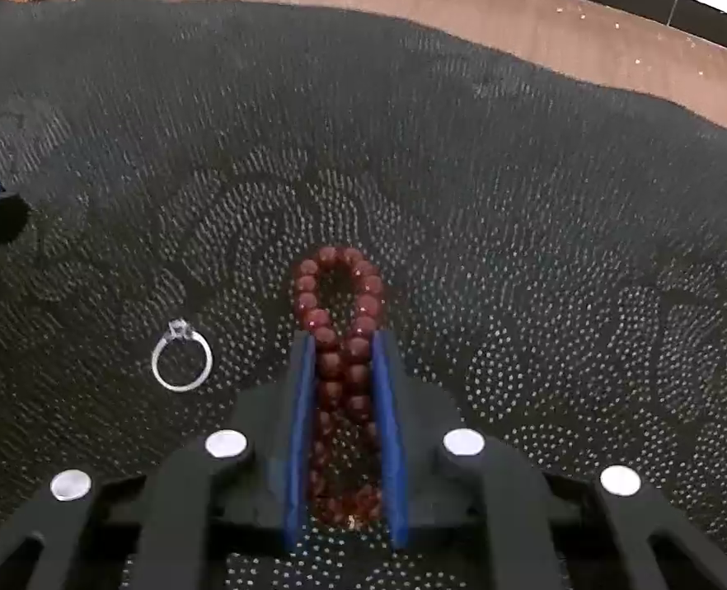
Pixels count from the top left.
Give me the depth of point [304, 68].
Answer: 8.5 inches or so.
Give me the depth of point [438, 509].
Answer: 2.7 inches or so.
Give me the depth of point [238, 142].
Answer: 7.6 inches or so.
Give me the depth of point [257, 265].
Answer: 6.5 inches or so.
Give me the depth of point [689, 447].
Answer: 5.1 inches or so.
Give me the depth of point [495, 278].
Answer: 6.4 inches or so.
Give me the depth of point [583, 23].
Answer: Estimated at 40.4 inches.
